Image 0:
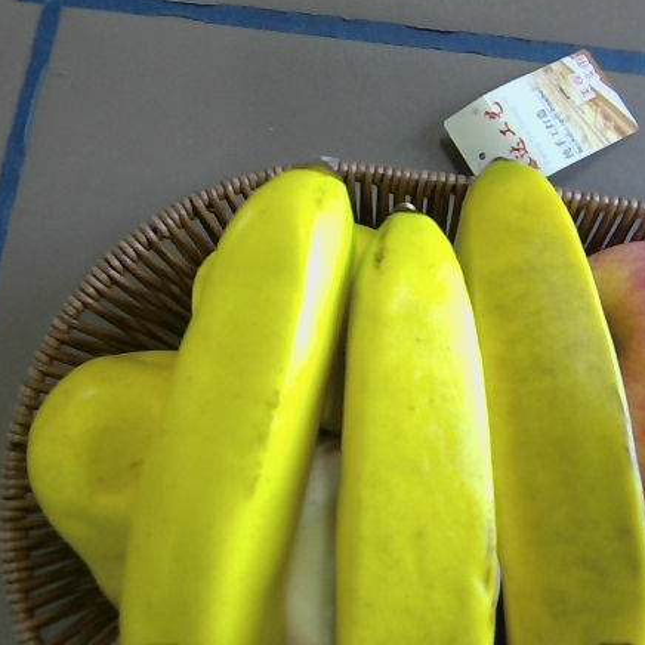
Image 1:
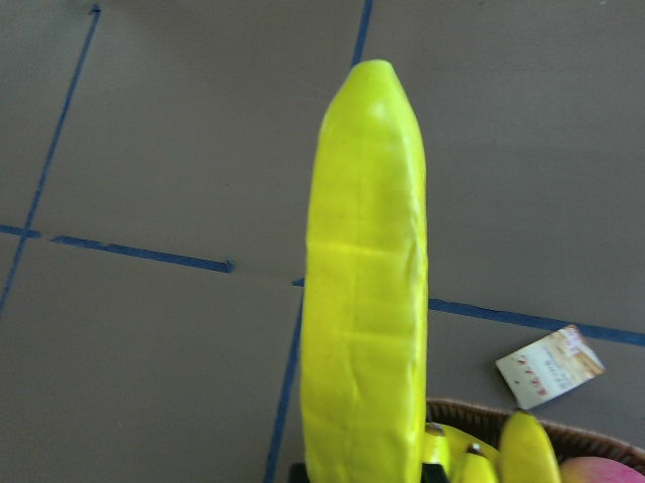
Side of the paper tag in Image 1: right.
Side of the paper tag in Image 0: right.
